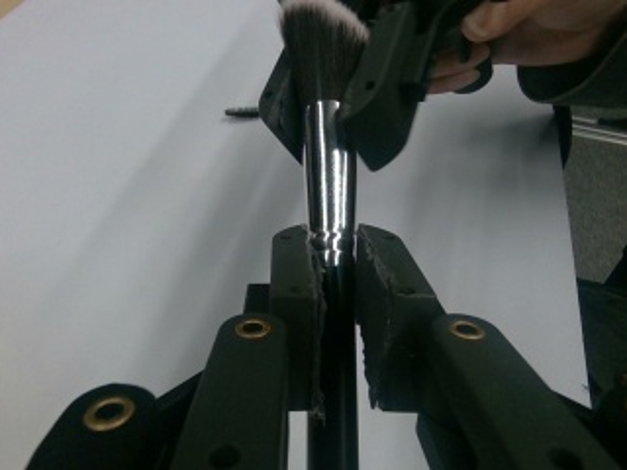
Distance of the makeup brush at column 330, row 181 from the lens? 0.091 meters
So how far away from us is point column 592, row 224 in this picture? 1.082 meters
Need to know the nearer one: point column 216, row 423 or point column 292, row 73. point column 216, row 423
